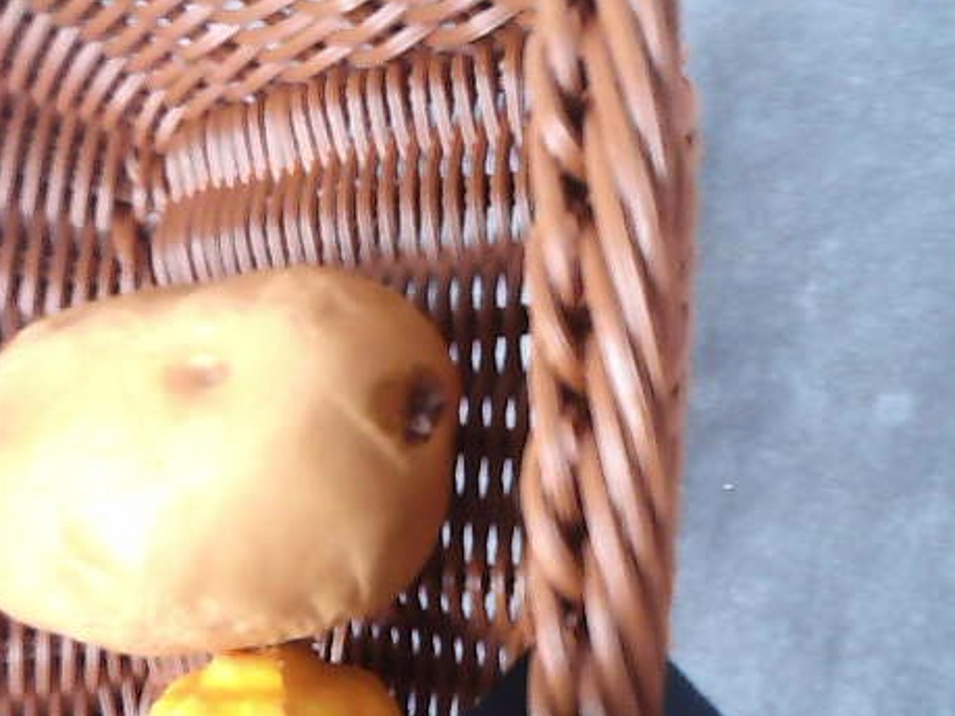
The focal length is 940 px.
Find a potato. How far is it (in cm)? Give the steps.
Pixel: (194, 467)
Edge pixels: (179, 288), (237, 645)
Size in pixels = √((237 - 179)² + (645 - 288)²) = 362 px
Real size ≈ 5.5 cm
Depth = focal length × real size / size in pixels = 940 × 5.5 / 362 = 14.3 cm
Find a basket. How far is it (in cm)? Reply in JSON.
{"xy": [475, 142], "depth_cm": 17.9}
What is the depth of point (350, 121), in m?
0.193
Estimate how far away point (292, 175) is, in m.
0.201
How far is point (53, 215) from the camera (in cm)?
21.8
